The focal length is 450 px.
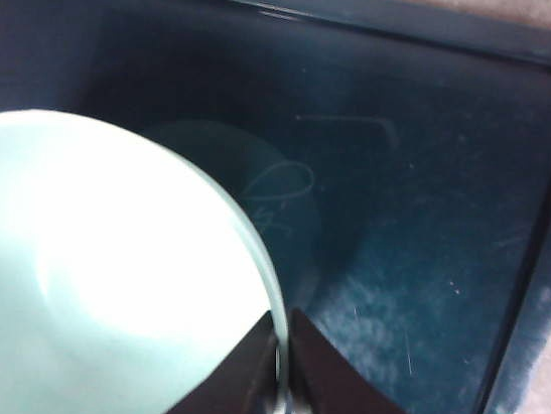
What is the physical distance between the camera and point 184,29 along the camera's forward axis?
155mm

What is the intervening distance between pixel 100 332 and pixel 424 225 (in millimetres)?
118

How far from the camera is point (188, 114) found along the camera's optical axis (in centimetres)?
15.9

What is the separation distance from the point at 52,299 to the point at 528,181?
6.39 inches

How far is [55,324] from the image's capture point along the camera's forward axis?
0.156m

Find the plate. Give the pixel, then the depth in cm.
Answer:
(102,278), 15.8 cm

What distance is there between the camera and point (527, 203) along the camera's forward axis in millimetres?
146

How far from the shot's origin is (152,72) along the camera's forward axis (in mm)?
159

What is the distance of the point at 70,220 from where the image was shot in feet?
0.499

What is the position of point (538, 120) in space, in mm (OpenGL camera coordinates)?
(82, 27, -142)

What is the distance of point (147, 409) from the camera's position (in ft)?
0.484

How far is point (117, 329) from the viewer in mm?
160

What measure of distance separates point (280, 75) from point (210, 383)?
0.341ft

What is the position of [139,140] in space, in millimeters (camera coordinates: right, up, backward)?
(-32, 16, -109)

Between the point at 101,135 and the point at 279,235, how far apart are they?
0.067 meters
